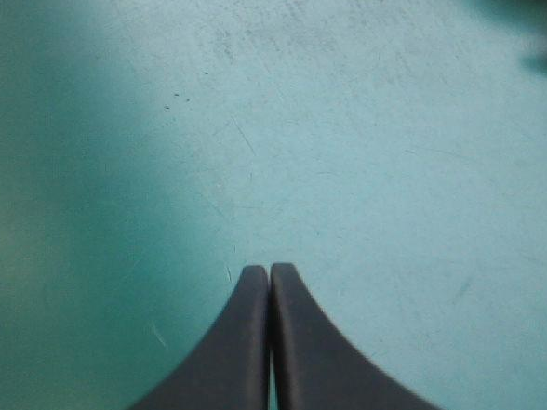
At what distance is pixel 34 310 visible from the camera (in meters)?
0.29

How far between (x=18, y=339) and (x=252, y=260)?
0.482 ft

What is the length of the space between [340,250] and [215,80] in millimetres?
164

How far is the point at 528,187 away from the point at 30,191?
0.34 meters

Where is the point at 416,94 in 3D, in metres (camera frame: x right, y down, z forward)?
(0.108, -0.084, 0.347)

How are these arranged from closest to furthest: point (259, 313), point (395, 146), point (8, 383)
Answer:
point (259, 313) → point (8, 383) → point (395, 146)

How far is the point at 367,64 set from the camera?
35.8 cm

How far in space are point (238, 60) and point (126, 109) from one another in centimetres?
9.5

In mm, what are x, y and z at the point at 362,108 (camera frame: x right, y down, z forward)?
(66, -73, 342)

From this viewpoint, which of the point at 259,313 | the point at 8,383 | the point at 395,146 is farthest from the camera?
the point at 395,146

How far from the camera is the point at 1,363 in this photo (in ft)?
0.90

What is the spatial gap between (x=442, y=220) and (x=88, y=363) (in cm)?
23.6

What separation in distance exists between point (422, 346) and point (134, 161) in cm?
22.3

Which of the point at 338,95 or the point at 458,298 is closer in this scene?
the point at 458,298

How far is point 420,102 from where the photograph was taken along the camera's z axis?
0.34 metres

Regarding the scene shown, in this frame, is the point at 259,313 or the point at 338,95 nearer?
the point at 259,313

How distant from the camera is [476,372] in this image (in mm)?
272

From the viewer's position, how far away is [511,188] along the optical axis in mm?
316

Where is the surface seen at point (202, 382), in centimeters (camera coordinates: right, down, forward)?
(-1.1, 2.6, 7.0)

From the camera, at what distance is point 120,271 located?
295 mm

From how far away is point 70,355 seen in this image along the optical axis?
276 mm

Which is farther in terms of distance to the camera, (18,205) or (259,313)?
(18,205)

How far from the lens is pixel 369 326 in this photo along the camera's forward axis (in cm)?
28.2
